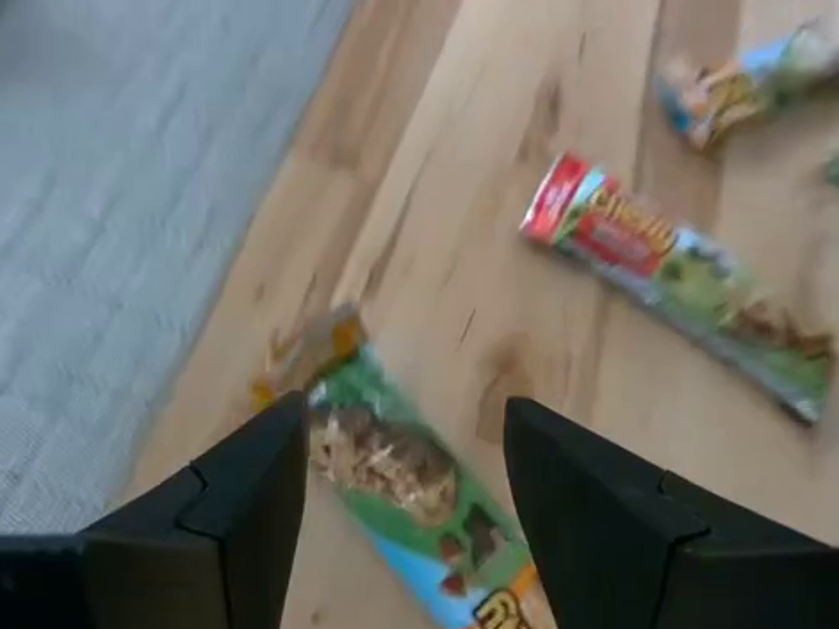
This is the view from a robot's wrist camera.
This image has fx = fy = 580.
L/R of the tan-orange bar @ (747, 79) w.r.t. gripper: right
the tan-orange bar @ (747, 79) vertical displacement from gripper boresight, wrist camera: up 7 cm
sideways move to the red-ended bar @ (676, 282): right 10 cm
sensor-to-red-ended bar @ (676, 282) distance: 21 cm
the tan-orange bar @ (747, 79) offset from the fingertips along pointing direction: 18 cm
